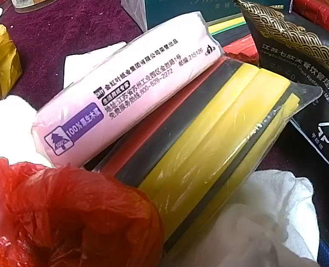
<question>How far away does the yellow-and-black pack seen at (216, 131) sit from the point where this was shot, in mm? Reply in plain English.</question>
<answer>About 79 mm from the camera.</answer>
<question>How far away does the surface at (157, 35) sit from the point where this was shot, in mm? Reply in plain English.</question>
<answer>About 88 mm from the camera.</answer>
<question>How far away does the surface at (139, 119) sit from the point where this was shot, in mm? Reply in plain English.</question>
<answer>About 87 mm from the camera.</answer>
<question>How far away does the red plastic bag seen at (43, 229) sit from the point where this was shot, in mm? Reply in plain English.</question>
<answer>About 58 mm from the camera.</answer>
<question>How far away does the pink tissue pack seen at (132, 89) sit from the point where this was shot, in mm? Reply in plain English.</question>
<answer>About 85 mm from the camera.</answer>
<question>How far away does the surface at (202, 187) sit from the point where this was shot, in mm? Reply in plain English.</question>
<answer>About 73 mm from the camera.</answer>
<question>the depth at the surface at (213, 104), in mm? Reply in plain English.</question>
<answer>That's 84 mm.</answer>
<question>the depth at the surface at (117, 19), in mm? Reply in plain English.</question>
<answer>I'd estimate 222 mm.</answer>
